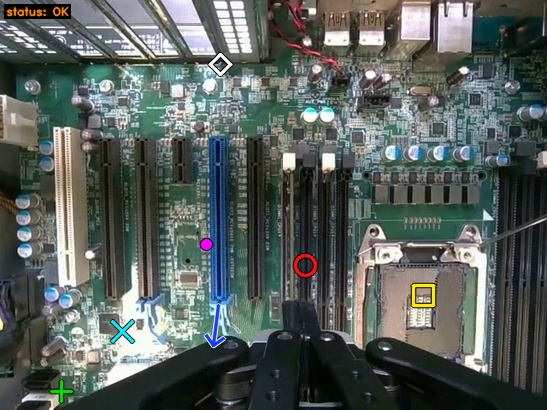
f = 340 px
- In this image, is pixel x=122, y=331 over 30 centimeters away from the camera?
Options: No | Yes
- No
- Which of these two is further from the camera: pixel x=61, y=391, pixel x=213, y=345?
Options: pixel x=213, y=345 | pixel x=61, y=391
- pixel x=61, y=391
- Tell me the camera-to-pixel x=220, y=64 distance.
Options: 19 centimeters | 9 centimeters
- 19 centimeters
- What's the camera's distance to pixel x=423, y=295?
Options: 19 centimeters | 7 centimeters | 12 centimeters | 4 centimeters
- 19 centimeters
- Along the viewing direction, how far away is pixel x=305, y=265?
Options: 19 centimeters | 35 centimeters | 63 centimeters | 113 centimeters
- 19 centimeters
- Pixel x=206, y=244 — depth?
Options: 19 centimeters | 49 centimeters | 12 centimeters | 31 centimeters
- 19 centimeters
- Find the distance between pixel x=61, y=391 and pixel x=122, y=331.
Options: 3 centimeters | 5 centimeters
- 5 centimeters
